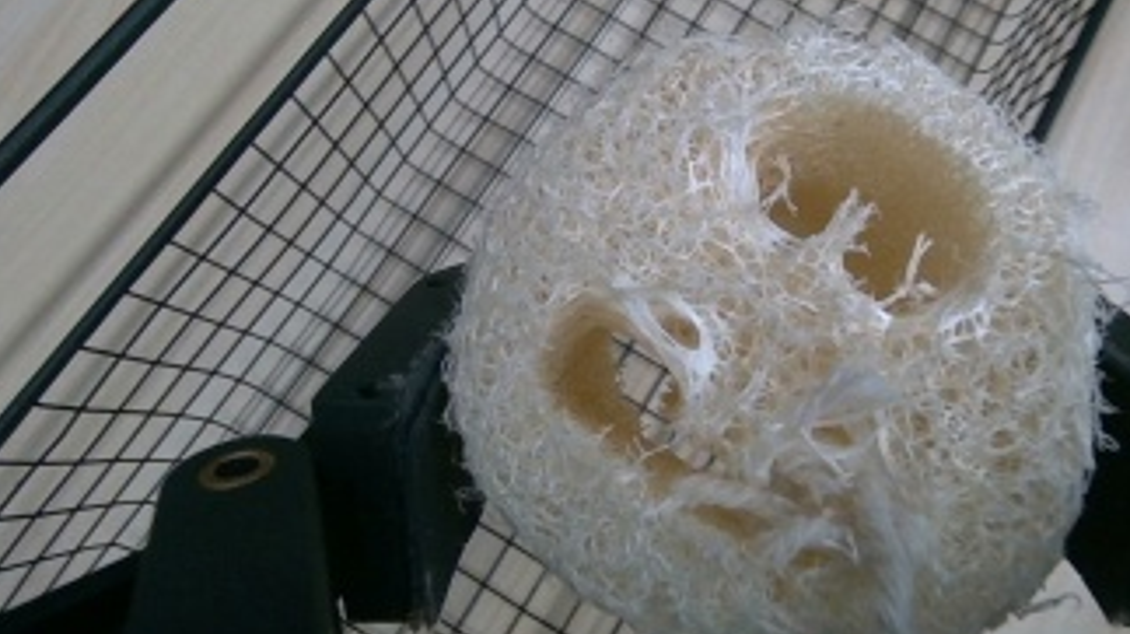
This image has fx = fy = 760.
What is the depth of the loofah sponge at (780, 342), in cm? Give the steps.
True size ≈ 5.9 cm
Edges: (468, 274), (1097, 411)
Apparent size = sqrt((1097 - 468)^2 + (411 - 274)^2) = 644 px
Distance from the camera = focal length * true size / apparent size = 760 * 5.9 / 644 = 7.0 cm
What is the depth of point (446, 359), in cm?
7.9
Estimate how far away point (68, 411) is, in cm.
21.2
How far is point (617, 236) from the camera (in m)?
0.07
